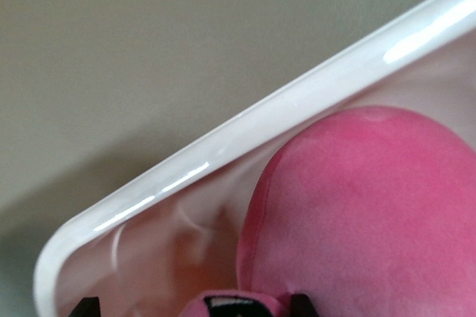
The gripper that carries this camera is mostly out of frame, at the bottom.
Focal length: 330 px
Query: Find: distance between gripper tips and the pink plush toy seen at (365,217). Use cm. Leave out the unit.
Result: 9.1
